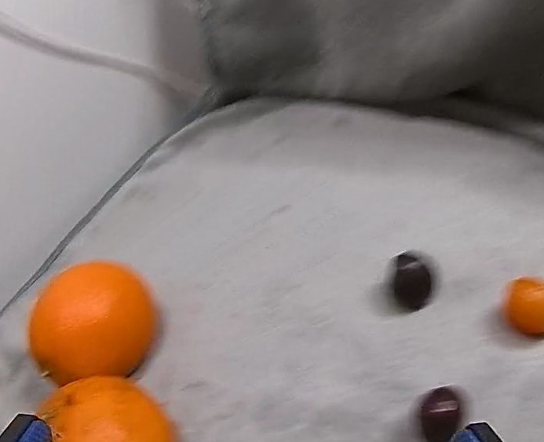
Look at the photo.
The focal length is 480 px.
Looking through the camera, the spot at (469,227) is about 0.249 m away.
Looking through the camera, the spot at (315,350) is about 0.227 m away.
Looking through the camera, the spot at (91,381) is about 0.195 m away.
